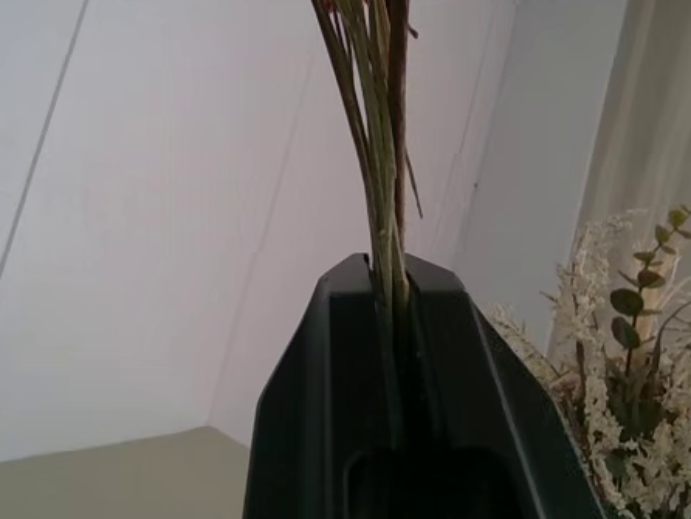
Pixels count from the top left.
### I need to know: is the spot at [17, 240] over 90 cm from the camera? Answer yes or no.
no

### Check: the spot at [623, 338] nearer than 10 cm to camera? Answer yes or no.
no

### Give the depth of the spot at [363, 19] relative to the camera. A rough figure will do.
8 cm

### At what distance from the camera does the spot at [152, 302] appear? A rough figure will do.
74 cm

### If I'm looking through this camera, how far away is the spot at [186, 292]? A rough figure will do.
79 cm

